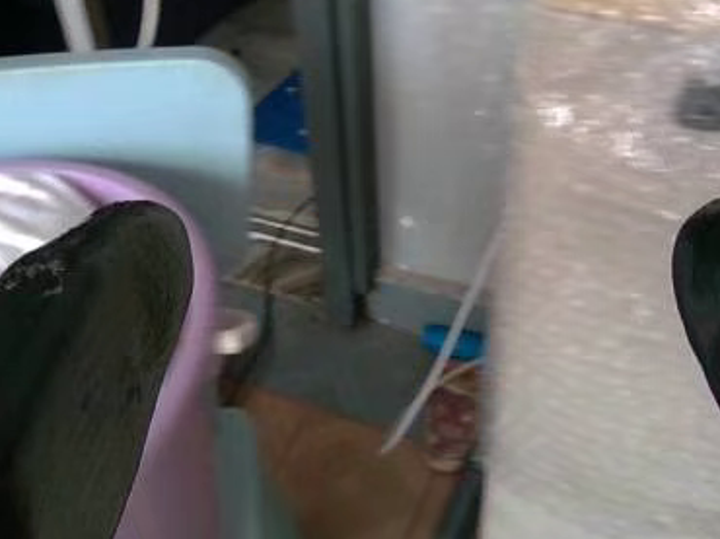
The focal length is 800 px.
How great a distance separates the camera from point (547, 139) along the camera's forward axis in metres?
0.309

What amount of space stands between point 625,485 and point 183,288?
0.315m

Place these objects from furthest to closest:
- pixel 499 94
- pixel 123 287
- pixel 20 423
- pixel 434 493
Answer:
pixel 434 493 > pixel 499 94 > pixel 123 287 > pixel 20 423

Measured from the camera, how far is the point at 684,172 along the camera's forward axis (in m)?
0.272

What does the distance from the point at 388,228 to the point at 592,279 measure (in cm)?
83.5

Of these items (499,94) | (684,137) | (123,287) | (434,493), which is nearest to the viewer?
(123,287)

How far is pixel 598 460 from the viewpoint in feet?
1.239

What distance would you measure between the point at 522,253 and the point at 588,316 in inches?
1.60

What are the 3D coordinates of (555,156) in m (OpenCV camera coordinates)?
(0.077, -0.045, 0.309)

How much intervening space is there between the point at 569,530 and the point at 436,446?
0.649 m

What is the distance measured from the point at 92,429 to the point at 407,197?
3.408ft

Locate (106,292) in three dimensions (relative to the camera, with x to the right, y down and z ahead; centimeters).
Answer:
(-2.4, 0.2, 7.8)

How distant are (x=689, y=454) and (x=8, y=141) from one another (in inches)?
19.21

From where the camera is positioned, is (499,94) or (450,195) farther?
(450,195)

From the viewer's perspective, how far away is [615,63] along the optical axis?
0.888 feet

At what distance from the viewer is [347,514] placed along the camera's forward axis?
1024 millimetres

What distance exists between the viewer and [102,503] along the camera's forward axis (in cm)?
8.0

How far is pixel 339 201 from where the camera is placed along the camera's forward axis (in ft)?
3.585

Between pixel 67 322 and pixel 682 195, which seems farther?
pixel 682 195

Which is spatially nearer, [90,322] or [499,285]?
[90,322]

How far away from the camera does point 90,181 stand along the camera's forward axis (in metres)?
0.542

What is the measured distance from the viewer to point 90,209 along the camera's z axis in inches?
21.06

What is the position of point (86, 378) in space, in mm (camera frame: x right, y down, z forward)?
(-24, 10, 73)
